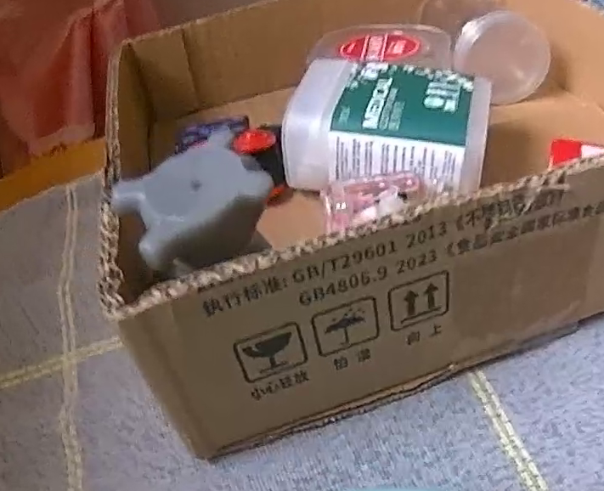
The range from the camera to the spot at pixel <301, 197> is 29.0 cm.
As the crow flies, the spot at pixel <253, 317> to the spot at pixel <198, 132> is 14.6 cm.
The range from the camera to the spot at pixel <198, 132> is 29.8 cm.
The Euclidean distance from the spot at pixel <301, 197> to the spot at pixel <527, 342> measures 12.1 cm.
